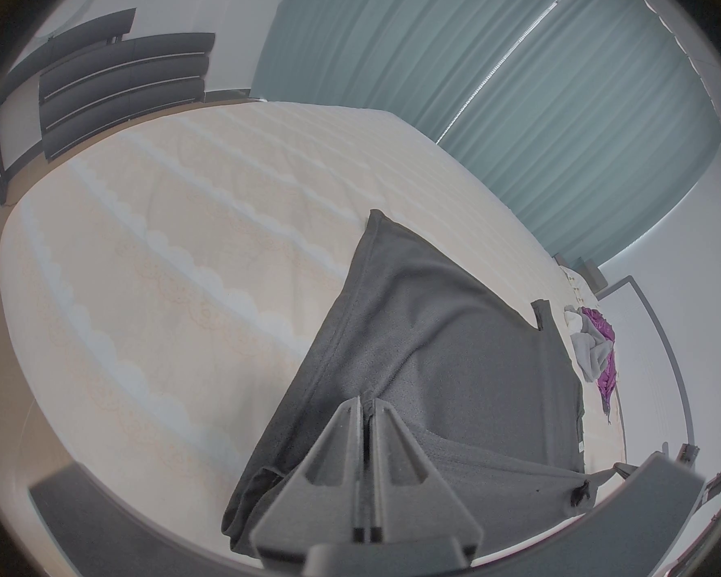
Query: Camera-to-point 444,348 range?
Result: ~18.8 centimetres
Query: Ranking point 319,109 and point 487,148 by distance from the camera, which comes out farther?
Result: point 487,148
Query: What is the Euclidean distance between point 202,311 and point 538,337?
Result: ~47.6 centimetres
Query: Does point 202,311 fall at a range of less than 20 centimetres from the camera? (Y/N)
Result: Y
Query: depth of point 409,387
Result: ~15.0 centimetres
